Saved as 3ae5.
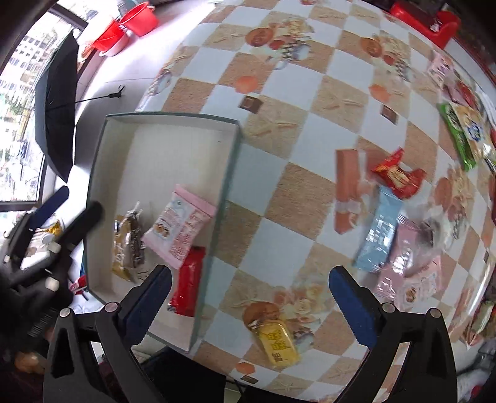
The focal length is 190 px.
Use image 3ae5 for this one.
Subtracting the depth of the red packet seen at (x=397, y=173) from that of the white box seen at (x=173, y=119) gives 4.0 centimeters.
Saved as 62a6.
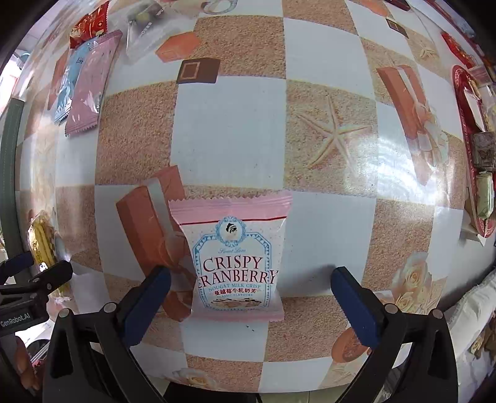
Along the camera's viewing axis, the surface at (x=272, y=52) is 8.3 centimeters out.
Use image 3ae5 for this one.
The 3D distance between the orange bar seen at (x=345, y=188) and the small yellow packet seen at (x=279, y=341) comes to 19.4 centimeters.
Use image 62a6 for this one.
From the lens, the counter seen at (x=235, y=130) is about 9.1 centimeters away.
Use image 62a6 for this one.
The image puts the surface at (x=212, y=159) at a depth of 9.3 centimeters.
